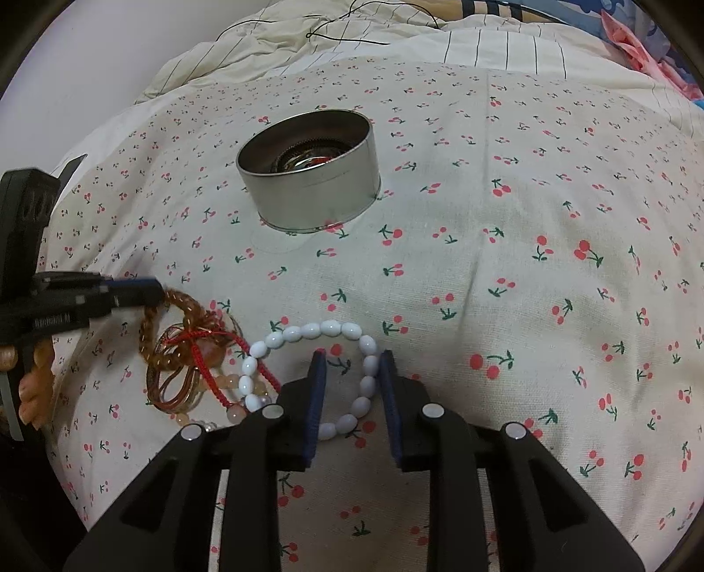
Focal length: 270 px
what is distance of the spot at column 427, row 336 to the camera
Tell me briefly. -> That's 11.1 centimeters.
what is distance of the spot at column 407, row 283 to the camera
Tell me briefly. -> About 12.8 centimeters.
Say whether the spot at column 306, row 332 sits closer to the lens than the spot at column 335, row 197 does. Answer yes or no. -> Yes.
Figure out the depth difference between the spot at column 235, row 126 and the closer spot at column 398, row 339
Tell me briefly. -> The spot at column 235, row 126 sits 18.0 centimeters further back.
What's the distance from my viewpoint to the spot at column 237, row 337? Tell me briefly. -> 13.9 centimeters.
